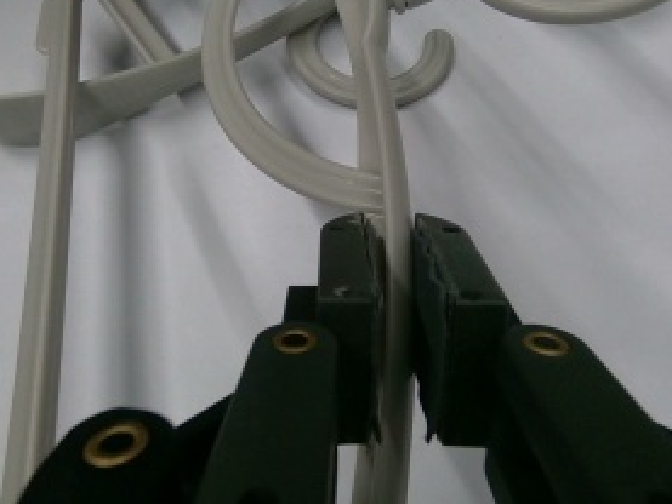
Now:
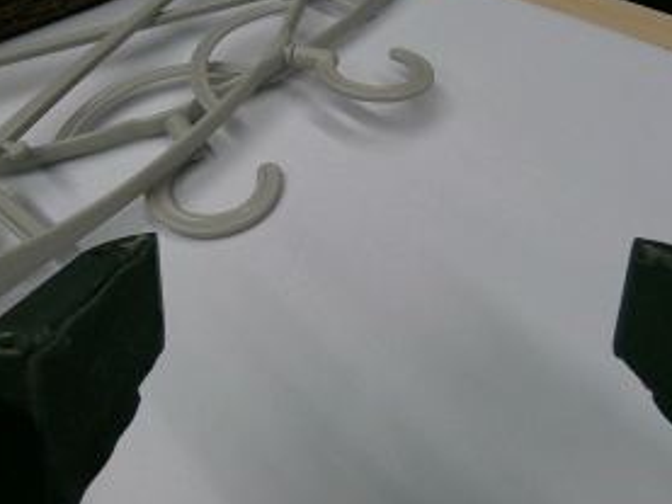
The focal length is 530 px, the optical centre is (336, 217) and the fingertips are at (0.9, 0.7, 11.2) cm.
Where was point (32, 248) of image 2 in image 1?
[156, 74]
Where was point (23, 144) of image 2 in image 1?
out of view
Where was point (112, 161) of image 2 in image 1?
out of view
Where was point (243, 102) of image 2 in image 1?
out of view
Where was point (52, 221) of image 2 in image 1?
[180, 47]
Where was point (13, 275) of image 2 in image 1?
[132, 100]
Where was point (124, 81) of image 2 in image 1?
out of view
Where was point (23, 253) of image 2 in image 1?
[145, 77]
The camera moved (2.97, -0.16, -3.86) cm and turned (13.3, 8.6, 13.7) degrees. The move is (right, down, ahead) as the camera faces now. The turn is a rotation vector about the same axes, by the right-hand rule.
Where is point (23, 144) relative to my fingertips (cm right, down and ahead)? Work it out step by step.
In image 1: out of view, so can't triangulate
Estimated depth ≈ 25.0 cm
Right of the camera = (x − centre x) × depth ÷ focal length = (23 − 336) × 25.0 ÷ 530 = -14.8 cm
Down from the camera = (y − centre y) × depth ÷ focal length = (144 − 217) × 25.0 ÷ 530 = -3.4 cm
Offset = (right, down, depth) − fingertips = (-14.8, -3.4, 25.0) − (0.9, 0.7, 11.2) = (-15.7, -4.1, 13.8) cm
Between the fingers? no
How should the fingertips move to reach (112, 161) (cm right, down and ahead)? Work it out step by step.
In image 1: out of view, so can't triangulate
Estimated depth ≈ 27.5 cm
Right of the camera = (x − centre x) × depth ÷ focal length = (112 − 336) × 27.5 ÷ 530 = -11.6 cm
Down from the camera = (y − centre y) × depth ÷ focal length = (161 − 217) × 27.5 ÷ 530 = -2.9 cm
Offset = (right, down, depth) − fingertips = (-11.6, -2.9, 27.5) − (0.9, 0.7, 11.2) = (-12.5, -3.6, 16.3) cm
Between the fingers? no
